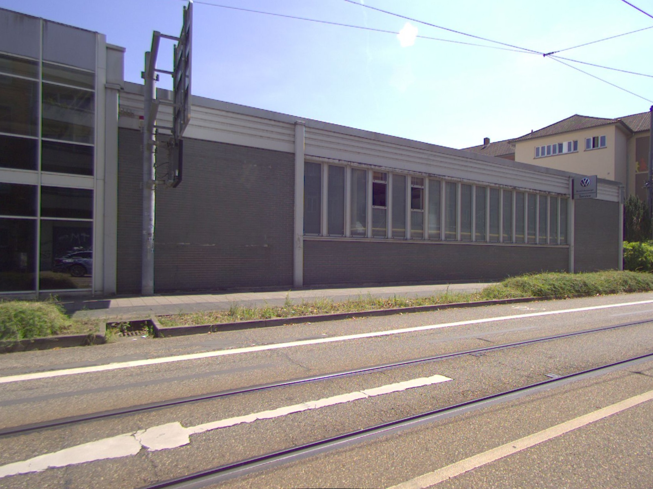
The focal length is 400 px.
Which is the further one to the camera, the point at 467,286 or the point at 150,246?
the point at 467,286

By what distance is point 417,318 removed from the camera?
8.73 metres

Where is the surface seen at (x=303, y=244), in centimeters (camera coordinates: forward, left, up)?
(1455, 81, -1)

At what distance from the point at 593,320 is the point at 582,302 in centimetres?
348

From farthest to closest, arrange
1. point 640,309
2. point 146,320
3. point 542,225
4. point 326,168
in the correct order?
point 542,225 > point 326,168 > point 640,309 > point 146,320

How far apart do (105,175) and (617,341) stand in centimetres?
1236

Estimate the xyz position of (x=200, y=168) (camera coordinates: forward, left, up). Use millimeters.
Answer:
(12698, 3955, 2303)

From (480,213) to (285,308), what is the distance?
1398cm

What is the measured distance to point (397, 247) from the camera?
16770mm

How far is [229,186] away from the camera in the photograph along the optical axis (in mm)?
13171

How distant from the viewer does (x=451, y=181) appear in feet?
60.6

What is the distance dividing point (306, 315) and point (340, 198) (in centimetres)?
765

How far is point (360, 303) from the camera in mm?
10165

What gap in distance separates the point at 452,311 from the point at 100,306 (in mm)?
8322

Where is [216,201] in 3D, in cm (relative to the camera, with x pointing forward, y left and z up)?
(1292, 353, 131)

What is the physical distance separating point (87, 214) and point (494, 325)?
10758mm

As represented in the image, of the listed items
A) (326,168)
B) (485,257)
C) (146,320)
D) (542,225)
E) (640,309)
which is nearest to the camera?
(146,320)

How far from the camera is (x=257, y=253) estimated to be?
13.7 meters

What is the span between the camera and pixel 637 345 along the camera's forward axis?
20.7 feet

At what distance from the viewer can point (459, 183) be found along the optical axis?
18790 millimetres

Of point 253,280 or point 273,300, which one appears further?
point 253,280

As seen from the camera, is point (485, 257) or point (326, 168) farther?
point (485, 257)

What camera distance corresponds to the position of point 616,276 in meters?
16.0
